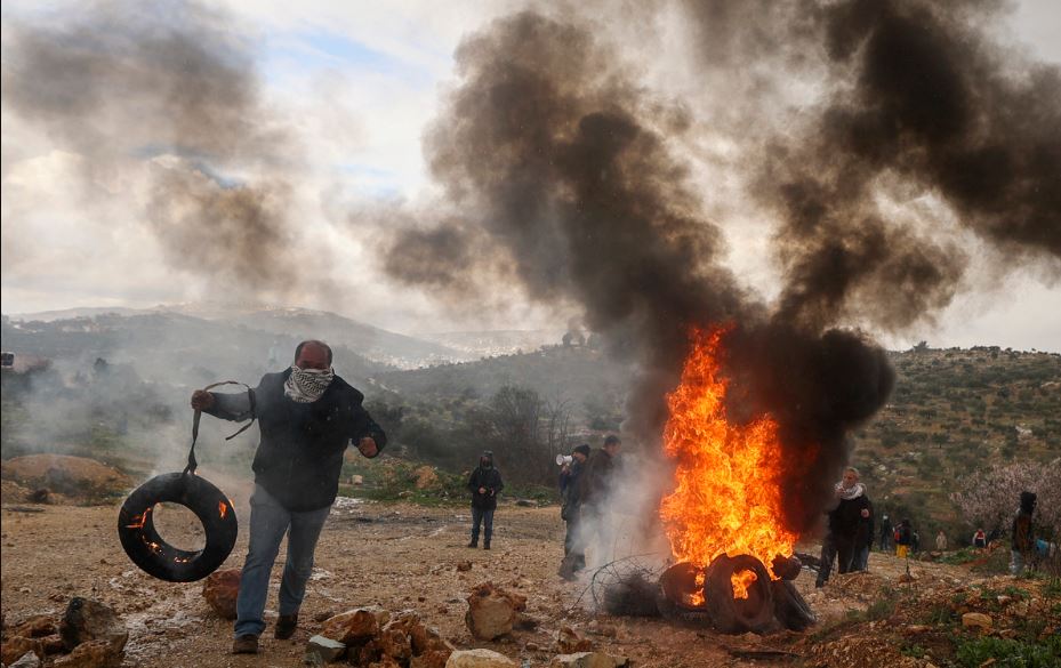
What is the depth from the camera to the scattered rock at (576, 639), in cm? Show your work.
Edges: (556, 643), (593, 643)
True size across the view ~ 30.1 cm
Size in the image = 593 - 556 = 37 px
Focal length ~ 700 px
Depth = focal length * true size / size in the image = 700 * 30.1 / 37 = 569.5 cm
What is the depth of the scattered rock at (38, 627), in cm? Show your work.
Edges: (14, 630), (57, 622)
True size across the view ~ 32.4 cm
Size in the image = sqrt((57 - 14)**2 + (630 - 622)**2) = 44 px
Depth = focal length * true size / size in the image = 700 * 32.4 / 44 = 515.5 cm
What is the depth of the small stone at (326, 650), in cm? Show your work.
Edges: (307, 642), (343, 654)
True size across the view ~ 26.2 cm
Size in the image = sqrt((343 - 307)**2 + (654 - 642)**2) = 38 px
Depth = focal length * true size / size in the image = 700 * 26.2 / 38 = 482.6 cm
